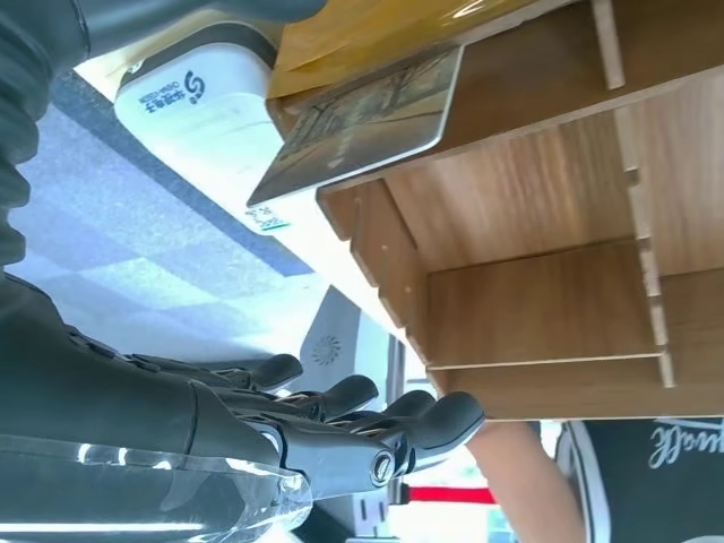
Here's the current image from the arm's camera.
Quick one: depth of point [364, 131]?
12.7cm
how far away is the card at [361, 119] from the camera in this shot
13.5cm
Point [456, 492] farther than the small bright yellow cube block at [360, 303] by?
not in the image
